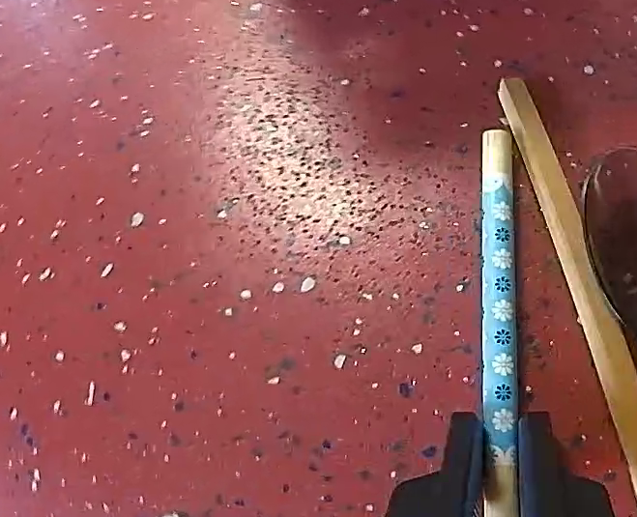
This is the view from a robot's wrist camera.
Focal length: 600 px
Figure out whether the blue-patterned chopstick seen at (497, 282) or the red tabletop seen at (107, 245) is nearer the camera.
The blue-patterned chopstick
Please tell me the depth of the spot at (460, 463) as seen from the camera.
0.096 m
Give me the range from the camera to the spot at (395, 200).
0.152 m
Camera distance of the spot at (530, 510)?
0.082 m
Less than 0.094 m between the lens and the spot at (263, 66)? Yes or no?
No
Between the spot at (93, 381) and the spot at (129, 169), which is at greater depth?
The spot at (129, 169)
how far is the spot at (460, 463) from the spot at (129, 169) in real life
0.137 m
